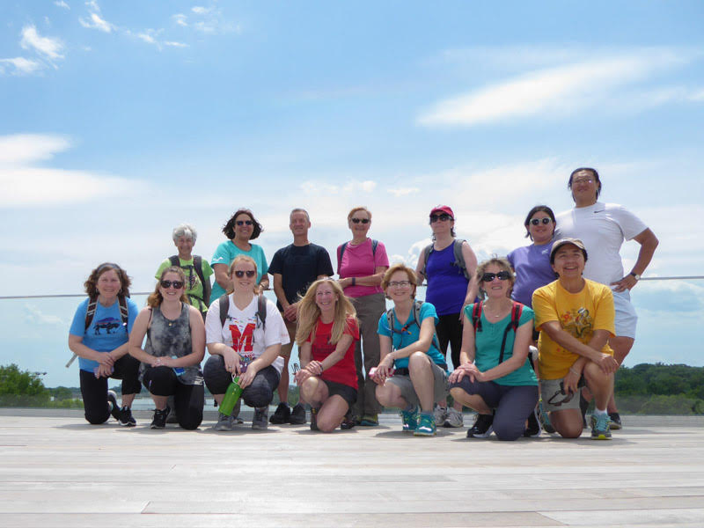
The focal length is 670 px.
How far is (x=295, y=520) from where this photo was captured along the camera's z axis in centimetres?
179

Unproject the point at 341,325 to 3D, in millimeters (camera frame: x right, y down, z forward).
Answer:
(-73, 442, 4852)

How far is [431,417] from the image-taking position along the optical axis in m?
4.38

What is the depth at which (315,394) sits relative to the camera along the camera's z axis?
4.70 meters

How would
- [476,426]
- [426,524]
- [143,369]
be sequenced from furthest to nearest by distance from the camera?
[143,369]
[476,426]
[426,524]

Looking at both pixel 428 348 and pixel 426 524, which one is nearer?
pixel 426 524

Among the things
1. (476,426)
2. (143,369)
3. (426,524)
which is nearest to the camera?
(426,524)

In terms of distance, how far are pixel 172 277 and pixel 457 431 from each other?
237 cm

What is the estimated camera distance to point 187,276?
18.2ft

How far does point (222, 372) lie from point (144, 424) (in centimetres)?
98

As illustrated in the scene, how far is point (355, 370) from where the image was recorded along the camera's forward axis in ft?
16.1

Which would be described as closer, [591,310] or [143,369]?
[591,310]

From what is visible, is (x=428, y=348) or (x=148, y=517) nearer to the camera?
(x=148, y=517)

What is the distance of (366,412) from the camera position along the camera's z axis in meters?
5.46

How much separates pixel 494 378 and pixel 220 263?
8.20ft

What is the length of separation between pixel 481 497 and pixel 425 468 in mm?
650

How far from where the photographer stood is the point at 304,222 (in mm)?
5691

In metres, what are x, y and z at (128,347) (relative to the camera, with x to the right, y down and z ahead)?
(-1.69, 0.63, 5.07)

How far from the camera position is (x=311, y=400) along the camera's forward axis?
4.72m

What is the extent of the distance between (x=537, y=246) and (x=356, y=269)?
1.44 m

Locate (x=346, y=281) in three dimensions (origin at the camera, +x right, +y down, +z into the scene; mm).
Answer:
(-46, 139, 5418)

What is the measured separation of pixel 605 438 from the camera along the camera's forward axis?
13.7ft

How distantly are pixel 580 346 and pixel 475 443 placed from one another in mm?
919
